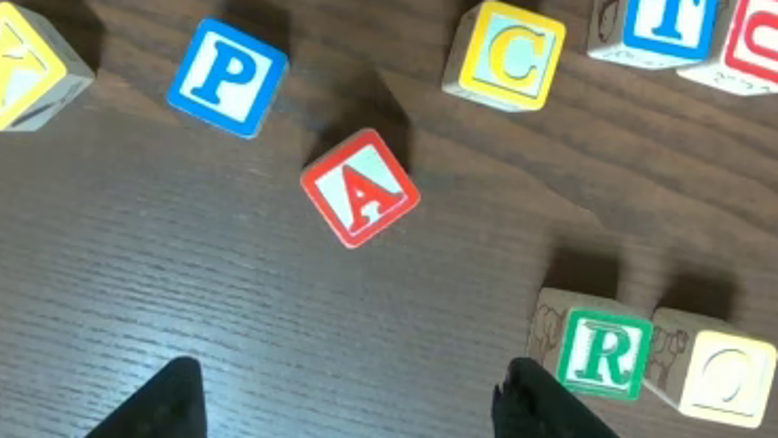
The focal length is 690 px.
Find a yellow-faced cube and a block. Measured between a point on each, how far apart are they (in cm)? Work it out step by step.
Yellow-faced cube: pixel (709, 367), depth ≈ 23.1 cm
Block: pixel (13, 68), depth ≈ 21.4 cm
Offset across the image ≈ 24.8 cm
Depth offset = 23.1 − 21.4 = 1.7 cm
Distance = √(offset across the image² + depth offset²) = √(24.8² + 1.7²) = 24.9 cm
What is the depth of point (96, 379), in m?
0.25
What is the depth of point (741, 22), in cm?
22.8
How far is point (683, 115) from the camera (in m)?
0.26
